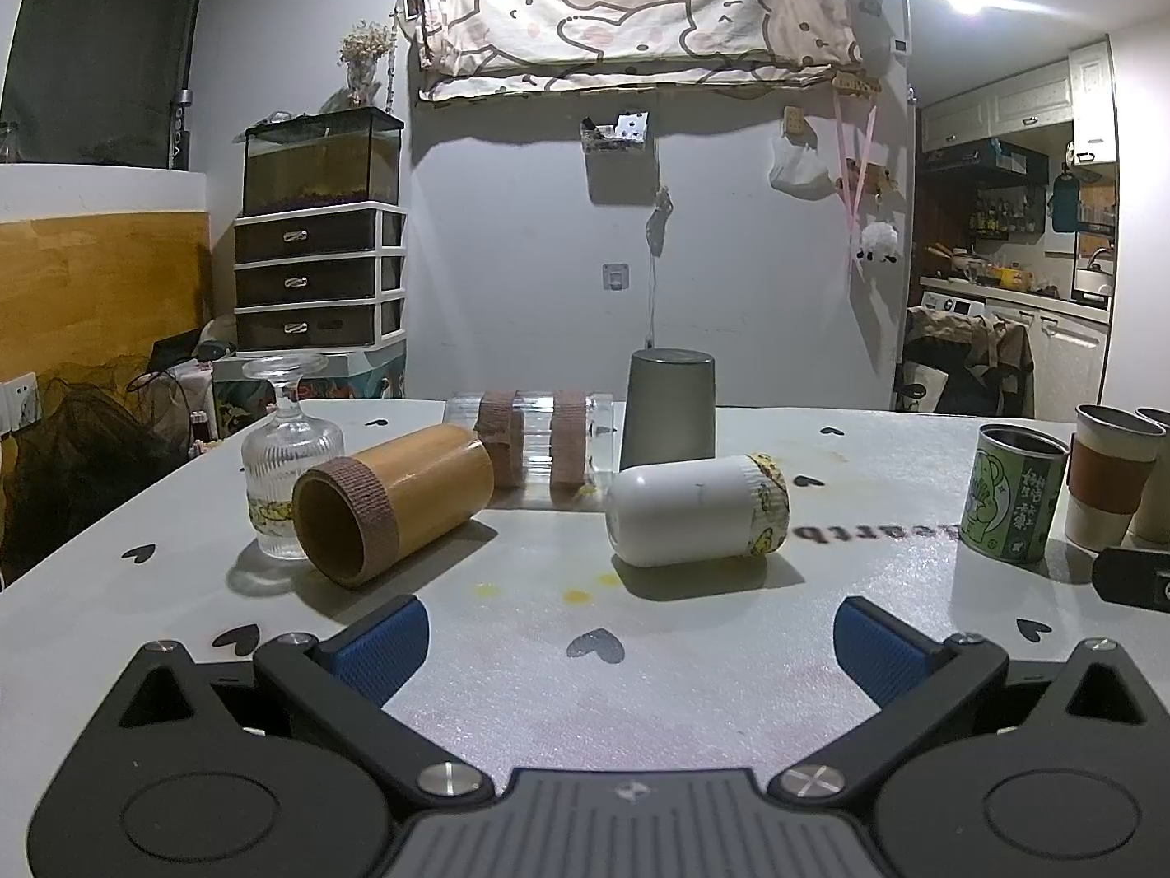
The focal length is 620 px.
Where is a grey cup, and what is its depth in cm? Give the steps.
Pixel: (671, 382)
Edge pixels: (626, 408), (714, 408)
Size in the image = 714 - 626 = 88 px
Real size ≈ 6.2 cm
Distance from the camera = focal length × real size / size in the image = 620 × 6.2 / 88 = 43.7 cm
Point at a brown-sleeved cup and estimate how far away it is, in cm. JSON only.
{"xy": [365, 509], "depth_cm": 30.3}
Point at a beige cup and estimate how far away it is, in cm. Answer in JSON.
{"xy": [1115, 446], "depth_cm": 34.5}
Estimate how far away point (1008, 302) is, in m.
2.29
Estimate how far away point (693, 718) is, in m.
0.24
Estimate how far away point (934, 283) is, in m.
2.97
